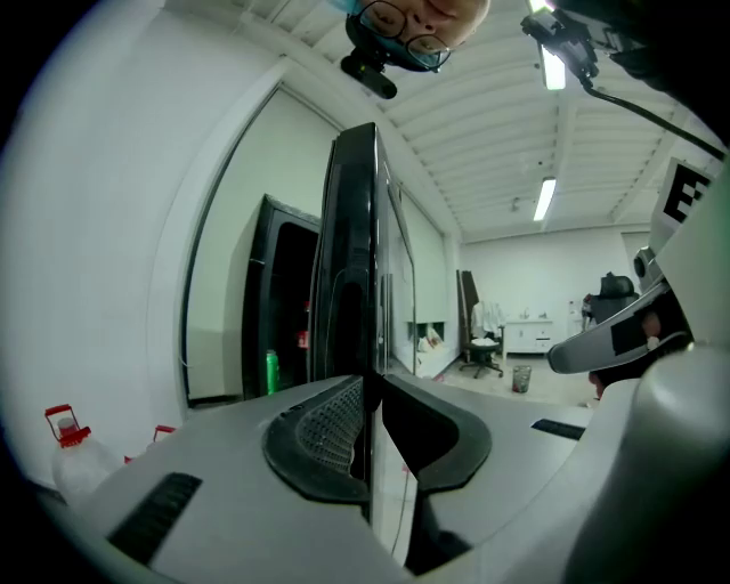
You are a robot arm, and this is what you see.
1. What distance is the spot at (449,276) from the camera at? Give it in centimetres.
329
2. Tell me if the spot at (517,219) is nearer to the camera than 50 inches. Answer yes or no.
no
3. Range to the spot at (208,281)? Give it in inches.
24
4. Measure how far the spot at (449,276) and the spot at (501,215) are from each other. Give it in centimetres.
185
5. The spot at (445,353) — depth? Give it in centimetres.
240
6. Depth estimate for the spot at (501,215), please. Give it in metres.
3.01
